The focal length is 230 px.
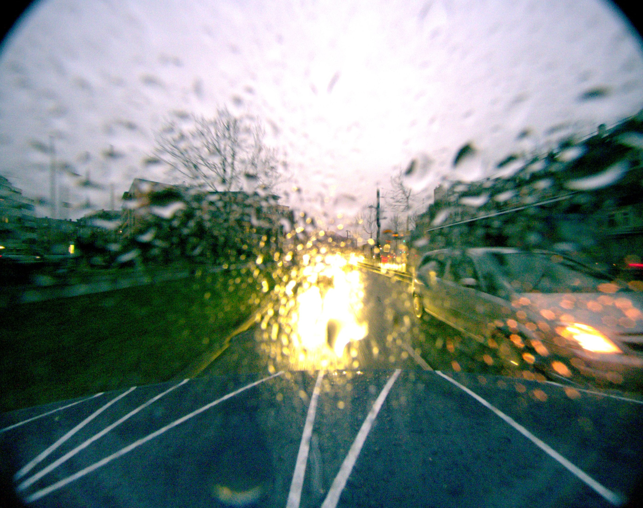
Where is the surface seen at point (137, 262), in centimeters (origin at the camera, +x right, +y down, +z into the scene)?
(-1683, 54, 2045)

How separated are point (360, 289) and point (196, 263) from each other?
2279cm

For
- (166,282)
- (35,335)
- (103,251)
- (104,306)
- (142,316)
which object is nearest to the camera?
(35,335)

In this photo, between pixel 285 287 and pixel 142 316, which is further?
pixel 285 287

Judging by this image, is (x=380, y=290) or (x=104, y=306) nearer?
(x=104, y=306)

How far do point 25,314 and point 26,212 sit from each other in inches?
574

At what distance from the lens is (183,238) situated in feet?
92.9

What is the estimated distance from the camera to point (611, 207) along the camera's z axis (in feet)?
17.0

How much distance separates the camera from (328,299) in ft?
28.1

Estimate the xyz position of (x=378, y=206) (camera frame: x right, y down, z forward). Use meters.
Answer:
(5.48, -4.92, 22.03)

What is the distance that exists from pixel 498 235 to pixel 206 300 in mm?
9322

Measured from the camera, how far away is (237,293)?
8910 millimetres

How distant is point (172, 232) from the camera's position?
26141mm

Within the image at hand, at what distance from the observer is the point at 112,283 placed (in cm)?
1081

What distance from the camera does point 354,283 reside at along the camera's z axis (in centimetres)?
1266

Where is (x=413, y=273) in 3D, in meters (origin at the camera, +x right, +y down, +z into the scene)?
(2.26, 0.42, 5.63)

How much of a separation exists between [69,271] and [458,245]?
15410 millimetres

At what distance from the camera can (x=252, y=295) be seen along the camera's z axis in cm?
856

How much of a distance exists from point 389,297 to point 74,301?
1006 centimetres

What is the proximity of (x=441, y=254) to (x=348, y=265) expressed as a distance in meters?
13.6

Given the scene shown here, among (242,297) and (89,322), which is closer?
(89,322)

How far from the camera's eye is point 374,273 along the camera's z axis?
59.8 feet

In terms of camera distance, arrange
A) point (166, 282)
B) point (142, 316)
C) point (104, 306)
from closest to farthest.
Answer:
point (142, 316) < point (104, 306) < point (166, 282)
